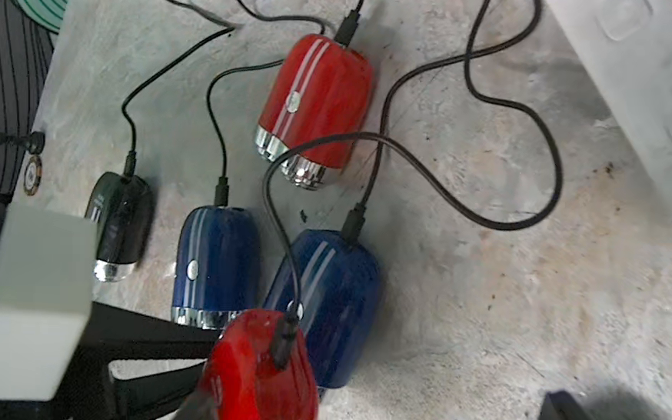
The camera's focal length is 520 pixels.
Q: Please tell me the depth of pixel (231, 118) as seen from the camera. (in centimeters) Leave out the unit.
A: 33.7
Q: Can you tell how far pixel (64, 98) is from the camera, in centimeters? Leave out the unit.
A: 54.2
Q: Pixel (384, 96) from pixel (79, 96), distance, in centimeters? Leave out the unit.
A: 38.5
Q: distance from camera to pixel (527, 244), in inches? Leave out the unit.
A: 8.1
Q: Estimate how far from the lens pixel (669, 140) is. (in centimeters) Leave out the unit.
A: 14.9
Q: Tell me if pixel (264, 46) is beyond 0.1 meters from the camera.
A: yep
